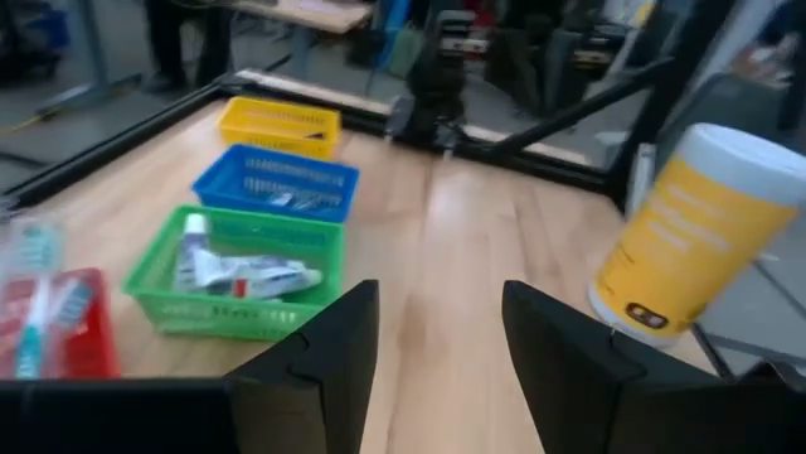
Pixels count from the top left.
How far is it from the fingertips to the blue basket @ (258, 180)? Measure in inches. about 17.2 inches
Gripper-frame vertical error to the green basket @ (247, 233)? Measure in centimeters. down: 7.8 centimeters
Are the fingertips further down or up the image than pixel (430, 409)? up
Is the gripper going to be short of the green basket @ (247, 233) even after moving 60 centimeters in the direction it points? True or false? false
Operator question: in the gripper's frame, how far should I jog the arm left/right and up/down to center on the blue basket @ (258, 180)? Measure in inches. left: 7.5 inches and down: 2.2 inches
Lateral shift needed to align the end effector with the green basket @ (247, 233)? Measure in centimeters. left: 16.1 centimeters
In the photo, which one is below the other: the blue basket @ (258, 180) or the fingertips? the fingertips
